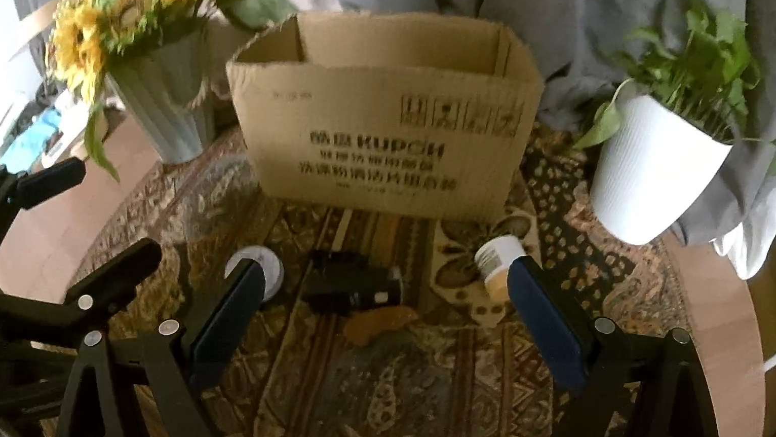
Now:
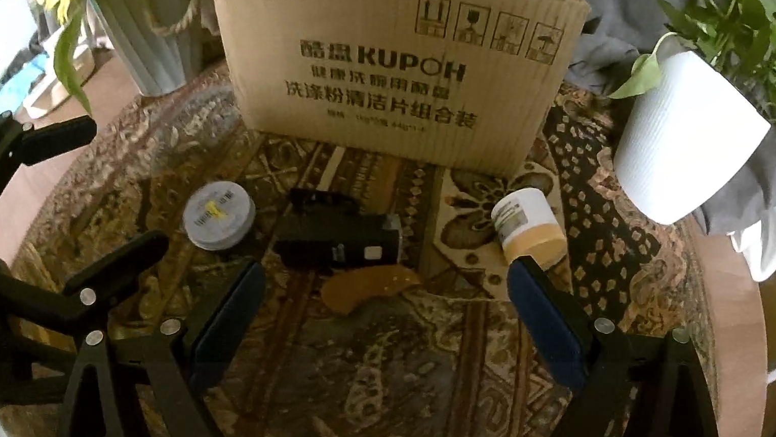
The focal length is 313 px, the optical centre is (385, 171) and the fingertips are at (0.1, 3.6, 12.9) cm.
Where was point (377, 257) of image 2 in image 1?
[384, 300]
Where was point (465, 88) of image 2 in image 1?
[445, 162]
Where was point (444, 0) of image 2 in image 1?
[422, 98]
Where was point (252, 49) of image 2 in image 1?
[268, 138]
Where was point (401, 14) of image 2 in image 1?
[389, 111]
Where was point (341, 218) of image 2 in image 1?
[354, 272]
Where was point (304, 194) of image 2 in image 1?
[322, 254]
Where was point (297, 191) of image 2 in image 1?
[316, 252]
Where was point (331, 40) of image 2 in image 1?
[334, 131]
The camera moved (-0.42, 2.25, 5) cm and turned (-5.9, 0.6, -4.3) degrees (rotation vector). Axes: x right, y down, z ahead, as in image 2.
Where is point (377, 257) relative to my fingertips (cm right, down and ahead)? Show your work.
In image 1: (384, 300)
Lens distortion: small
With the camera's turn undone = (384, 300) rotated by (5.9, -0.6, 4.3) degrees = (373, 263)
Parallax in y = 263 - 257 = 6 px, too small to triangulate
Depth: about 17.3 cm
Right of the camera: about -0.4 cm
Down from the camera: about 4.9 cm
From the fingertips = (right, down, depth) - fingertips = (-0.4, 4.9, 17.3) - (0.1, 3.6, 12.9) = (-0.5, 1.3, 4.4) cm
Is that point where the fingertips would close? no
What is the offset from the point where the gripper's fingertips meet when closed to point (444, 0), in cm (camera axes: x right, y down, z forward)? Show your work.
In image 1: (422, 98)
Lens distortion: too large to triangulate
Depth: about 14.2 cm
Right of the camera: about 3.0 cm
Down from the camera: about -8.8 cm
From the fingertips = (right, down, depth) - fingertips = (3.0, -8.8, 14.2) - (0.1, 3.6, 12.9) = (2.9, -12.4, 1.3) cm
Is that point where the fingertips would close? no
